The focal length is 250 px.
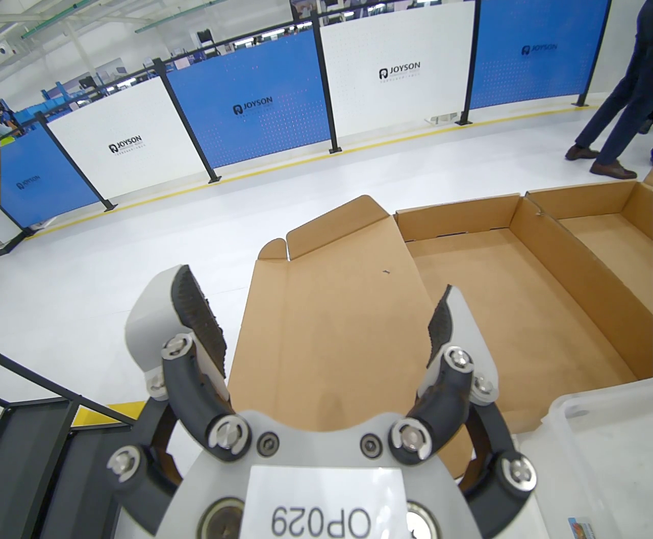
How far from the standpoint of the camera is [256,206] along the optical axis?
1.919m

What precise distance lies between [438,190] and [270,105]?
155.9 cm

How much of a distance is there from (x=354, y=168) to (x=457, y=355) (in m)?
2.259

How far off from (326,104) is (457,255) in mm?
2288

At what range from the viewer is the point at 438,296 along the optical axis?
357 millimetres

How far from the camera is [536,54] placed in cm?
206.3

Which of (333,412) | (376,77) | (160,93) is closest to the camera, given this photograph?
(333,412)

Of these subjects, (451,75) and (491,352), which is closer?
(491,352)

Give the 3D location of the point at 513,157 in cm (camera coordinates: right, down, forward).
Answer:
(153.7, -91.5, 182.3)

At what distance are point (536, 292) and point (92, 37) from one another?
19.005 ft

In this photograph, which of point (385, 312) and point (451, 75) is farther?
point (451, 75)

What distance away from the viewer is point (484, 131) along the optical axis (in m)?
2.228

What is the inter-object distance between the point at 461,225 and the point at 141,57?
17.535 feet

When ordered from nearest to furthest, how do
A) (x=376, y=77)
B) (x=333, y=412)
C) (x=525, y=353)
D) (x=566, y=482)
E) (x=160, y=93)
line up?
(x=566, y=482) → (x=333, y=412) → (x=525, y=353) → (x=160, y=93) → (x=376, y=77)

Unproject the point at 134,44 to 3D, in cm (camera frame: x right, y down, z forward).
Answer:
(-275.1, -346.5, 331.8)

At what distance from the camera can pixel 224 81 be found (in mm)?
1856

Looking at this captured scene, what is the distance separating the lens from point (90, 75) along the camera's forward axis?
11.259ft

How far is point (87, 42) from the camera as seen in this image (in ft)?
10.296

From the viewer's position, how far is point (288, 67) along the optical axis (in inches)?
74.49

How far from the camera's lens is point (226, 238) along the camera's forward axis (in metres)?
1.690

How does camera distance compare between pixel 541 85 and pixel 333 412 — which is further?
pixel 541 85

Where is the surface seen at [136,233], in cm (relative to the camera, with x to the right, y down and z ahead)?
(-151.1, -34.9, 198.9)

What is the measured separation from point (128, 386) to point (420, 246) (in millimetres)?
1356
